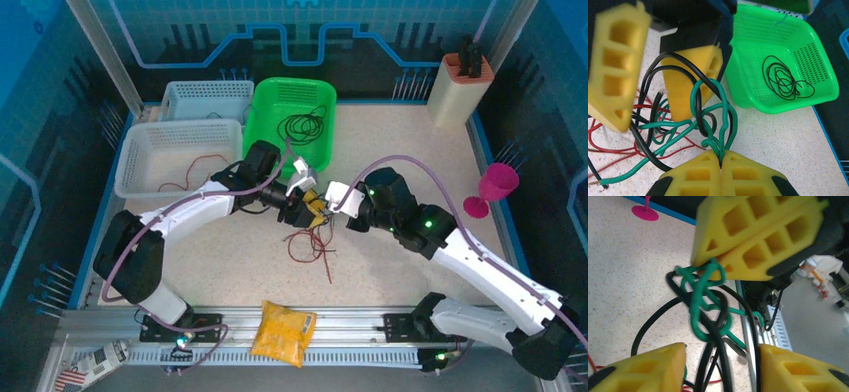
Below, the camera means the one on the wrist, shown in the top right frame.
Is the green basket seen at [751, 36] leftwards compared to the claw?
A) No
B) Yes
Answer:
A
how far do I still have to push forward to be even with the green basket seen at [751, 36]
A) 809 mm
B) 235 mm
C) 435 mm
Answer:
C
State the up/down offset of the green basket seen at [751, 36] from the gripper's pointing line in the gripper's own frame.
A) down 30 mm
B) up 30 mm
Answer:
B
